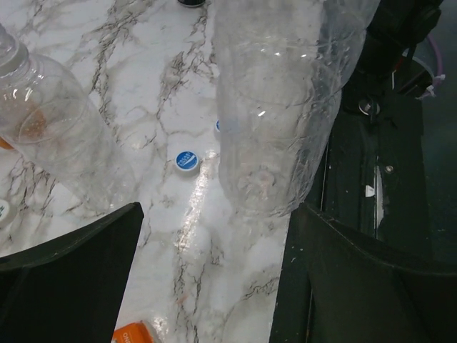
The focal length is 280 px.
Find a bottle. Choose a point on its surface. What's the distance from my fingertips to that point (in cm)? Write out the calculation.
Where the fingertips would meet: pixel (218, 210), depth ~ 14.9 cm
Bottle: pixel (51, 123), depth ~ 18.2 cm
Forward = object depth - fingertip depth = 18.2 - 14.9 = 3.3 cm
Right of the fingertips ~ -11.1 cm
Down from the fingertips ~ -5.3 cm
Distance = sqrt(forward**2 + right**2 + down**2) = sqrt(3.3**2 + (-11.1)**2 + (-5.3)**2) = 12.7 cm
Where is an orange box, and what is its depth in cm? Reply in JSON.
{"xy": [136, 332], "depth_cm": 24.2}
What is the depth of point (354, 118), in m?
0.40
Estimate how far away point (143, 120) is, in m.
0.37
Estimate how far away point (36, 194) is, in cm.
31.8
